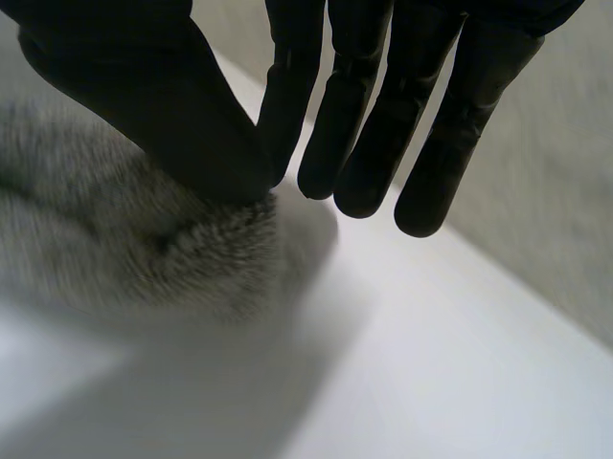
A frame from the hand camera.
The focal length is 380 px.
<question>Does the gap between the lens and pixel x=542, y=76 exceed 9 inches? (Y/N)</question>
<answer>Y</answer>
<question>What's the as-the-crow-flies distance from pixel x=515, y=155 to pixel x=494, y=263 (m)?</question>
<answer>0.160</answer>
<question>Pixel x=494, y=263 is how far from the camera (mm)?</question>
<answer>563</answer>
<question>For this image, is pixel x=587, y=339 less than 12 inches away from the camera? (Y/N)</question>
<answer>N</answer>
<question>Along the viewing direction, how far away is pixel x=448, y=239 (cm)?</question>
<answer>55.2</answer>
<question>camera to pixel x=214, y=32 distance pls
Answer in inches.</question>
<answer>28.5</answer>
